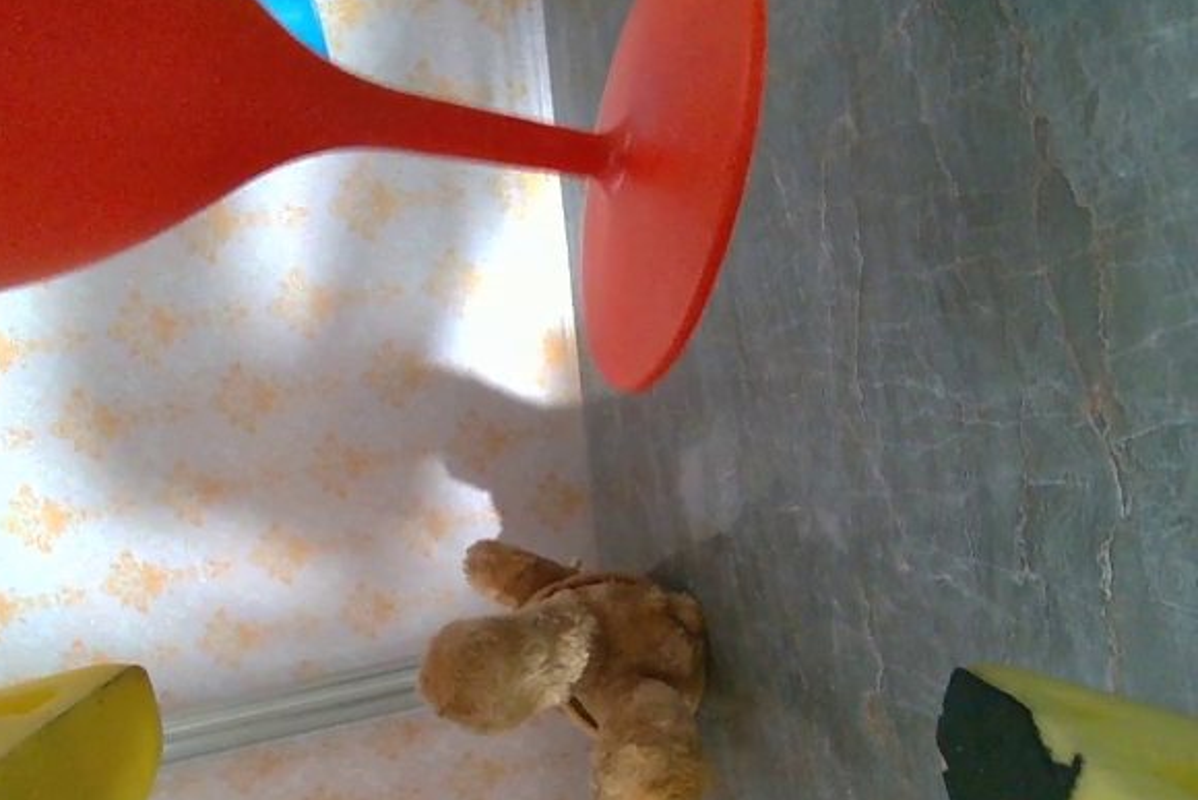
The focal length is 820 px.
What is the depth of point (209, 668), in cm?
73.1
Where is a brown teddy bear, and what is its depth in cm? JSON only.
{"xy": [608, 648], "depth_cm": 48.3}
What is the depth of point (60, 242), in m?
0.12
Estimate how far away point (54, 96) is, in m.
0.10
